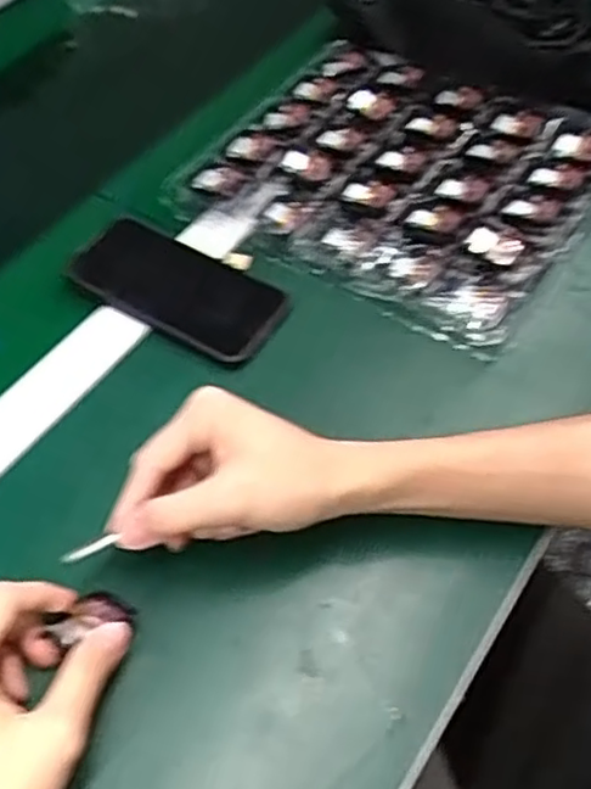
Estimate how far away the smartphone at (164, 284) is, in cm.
60.7
